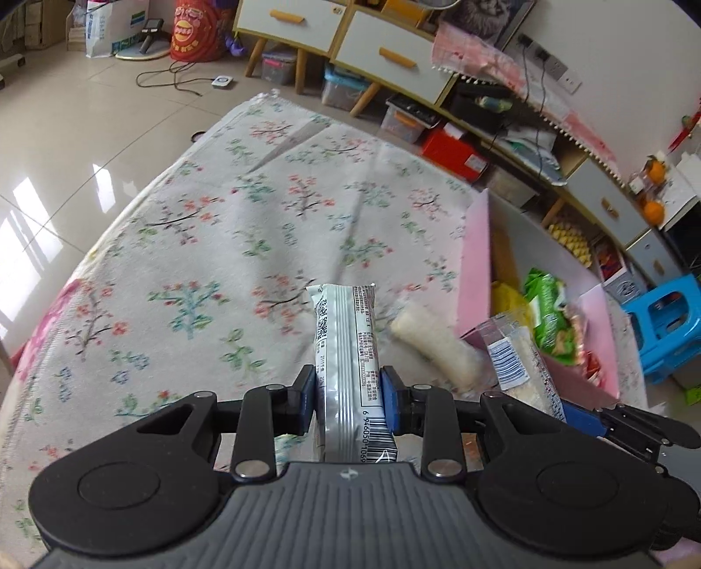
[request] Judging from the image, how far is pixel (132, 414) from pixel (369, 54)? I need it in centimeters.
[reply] 110 centimeters.
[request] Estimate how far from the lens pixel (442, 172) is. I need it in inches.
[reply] 16 inches.
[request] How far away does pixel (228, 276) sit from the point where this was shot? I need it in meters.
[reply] 0.23 meters.
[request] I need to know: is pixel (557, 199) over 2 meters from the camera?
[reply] No.
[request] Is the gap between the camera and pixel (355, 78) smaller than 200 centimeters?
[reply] Yes.
